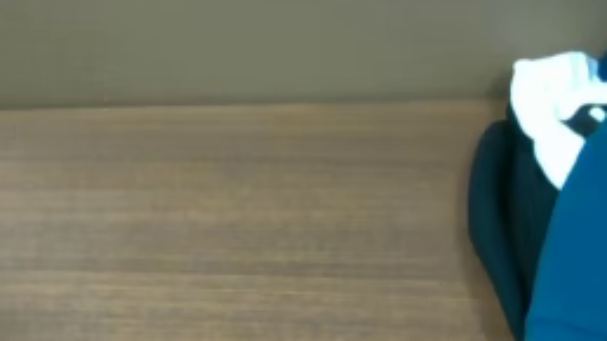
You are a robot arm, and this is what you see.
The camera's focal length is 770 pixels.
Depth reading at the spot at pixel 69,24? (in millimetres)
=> 602 mm or so.
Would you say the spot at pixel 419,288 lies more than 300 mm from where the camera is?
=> yep
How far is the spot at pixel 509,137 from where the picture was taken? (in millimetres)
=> Its depth is about 541 mm.
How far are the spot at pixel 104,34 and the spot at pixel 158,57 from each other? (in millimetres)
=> Roughly 48 mm in a straight line.
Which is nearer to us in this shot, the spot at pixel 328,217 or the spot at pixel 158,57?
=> The spot at pixel 328,217, by the look of it.
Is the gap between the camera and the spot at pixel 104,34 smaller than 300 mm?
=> nope
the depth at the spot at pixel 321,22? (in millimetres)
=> Looks like 600 mm.
